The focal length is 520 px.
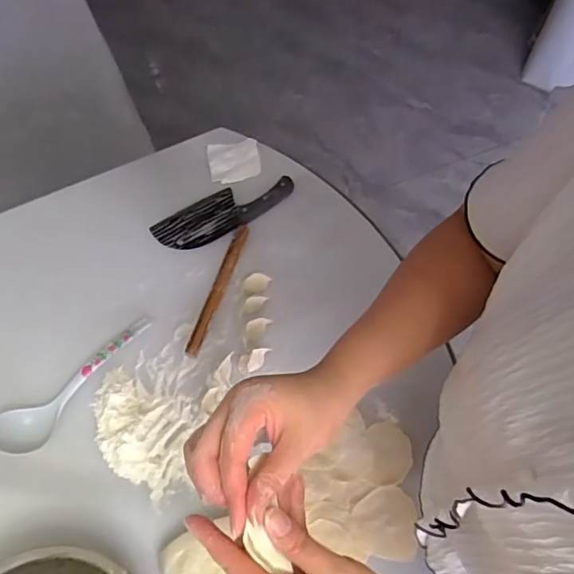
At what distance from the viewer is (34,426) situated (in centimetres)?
74.3

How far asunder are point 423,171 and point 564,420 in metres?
1.80

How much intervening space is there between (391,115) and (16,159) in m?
1.34

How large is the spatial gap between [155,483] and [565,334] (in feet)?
1.95

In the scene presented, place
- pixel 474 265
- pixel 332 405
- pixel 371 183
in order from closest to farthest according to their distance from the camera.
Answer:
pixel 332 405
pixel 474 265
pixel 371 183

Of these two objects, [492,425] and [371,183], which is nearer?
[492,425]

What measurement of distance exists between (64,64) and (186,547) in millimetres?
1259

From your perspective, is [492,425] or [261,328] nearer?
[492,425]

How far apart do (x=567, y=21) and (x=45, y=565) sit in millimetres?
2387

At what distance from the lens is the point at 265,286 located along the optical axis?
0.83m

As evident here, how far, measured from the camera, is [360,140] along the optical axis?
79.22 inches

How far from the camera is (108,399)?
0.76m

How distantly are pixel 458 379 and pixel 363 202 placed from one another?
5.094 feet

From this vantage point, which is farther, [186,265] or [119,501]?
[186,265]

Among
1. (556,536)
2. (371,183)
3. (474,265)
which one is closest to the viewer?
(556,536)

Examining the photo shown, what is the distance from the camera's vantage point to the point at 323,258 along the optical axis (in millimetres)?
873

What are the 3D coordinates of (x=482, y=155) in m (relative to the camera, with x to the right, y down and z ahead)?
(0.750, -0.503, 2.009)

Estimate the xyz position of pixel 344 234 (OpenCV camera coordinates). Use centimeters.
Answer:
(9.9, -8.9, 89.6)

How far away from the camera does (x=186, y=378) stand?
785 millimetres

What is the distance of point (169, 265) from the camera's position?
86.9cm

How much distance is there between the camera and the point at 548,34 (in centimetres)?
208.1

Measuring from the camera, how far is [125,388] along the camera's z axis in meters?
0.78

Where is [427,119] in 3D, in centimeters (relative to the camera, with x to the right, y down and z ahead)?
(55.5, -65.9, 206.6)
